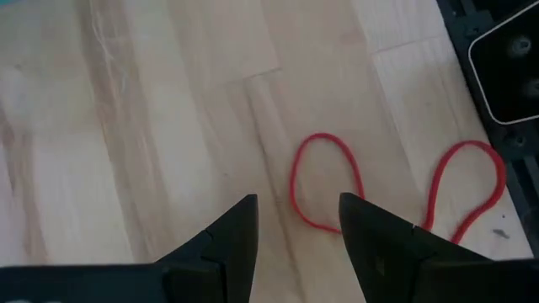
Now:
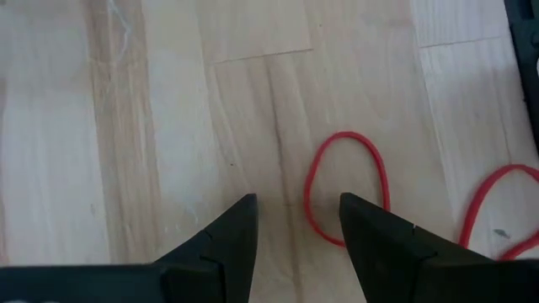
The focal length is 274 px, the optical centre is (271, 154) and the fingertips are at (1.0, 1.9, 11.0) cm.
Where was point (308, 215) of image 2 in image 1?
[295, 208]
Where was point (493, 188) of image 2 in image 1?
[450, 163]
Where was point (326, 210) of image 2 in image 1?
[310, 202]
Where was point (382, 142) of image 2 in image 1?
[350, 138]
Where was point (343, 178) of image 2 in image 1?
[321, 173]
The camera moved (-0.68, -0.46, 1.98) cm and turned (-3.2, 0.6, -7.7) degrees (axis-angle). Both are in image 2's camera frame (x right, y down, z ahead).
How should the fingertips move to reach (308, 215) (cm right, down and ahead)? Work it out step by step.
Match in image 1: (295, 208)
Lens distortion: small
Without the rotation = (295, 208) rotated by (3.2, -0.6, 7.7) degrees = (286, 195)
Parallax in x = 286 - 308 = -22 px
Pixels from centre = 286 - 271 = 15 px
Depth = (focal length * move right - pixels from centre * move ahead) / parallax = (274 * (-0.68) - 15 * 1.98) / (-22) = (-186.32 - 29.7) / (-22) = -216.02 / (-22) = 9.8 cm
Right of the camera = (x - centre x) * depth / focal length = (308 - 271) * 9.8 / 274 = 1.3 cm
Down from the camera = (y - centre y) * depth / focal length = (215 - 154) * 9.8 / 274 = 2.2 cm
Offset = (right, down, depth) - fingertips = (1.3, 2.2, 9.8) - (1.0, 1.9, 11.0) = (0.3, 0.3, -1.2) cm
Between the fingers? yes
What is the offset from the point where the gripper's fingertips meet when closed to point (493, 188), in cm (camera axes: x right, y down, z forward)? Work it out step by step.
Match in image 1: (450, 163)
Lens distortion: small
Without the rotation = (450, 163) rotated by (3.2, -0.6, 7.7) degrees = (444, 171)
Parallax in x = 444 - 493 = -49 px
Pixels from centre = 444 - 271 = 173 px
Depth = (focal length * move right - pixels from centre * move ahead) / parallax = (274 * (-0.68) - 173 * 1.98) / (-49) = (-186.32 - 342.54) / (-49) = -528.86 / (-49) = 10.8 cm
Right of the camera: about 8.9 cm
Down from the camera: about 1.3 cm
Offset = (right, down, depth) - fingertips = (8.9, 1.3, 10.8) - (1.0, 1.9, 11.0) = (7.9, -0.6, -0.2) cm
Between the fingers? no
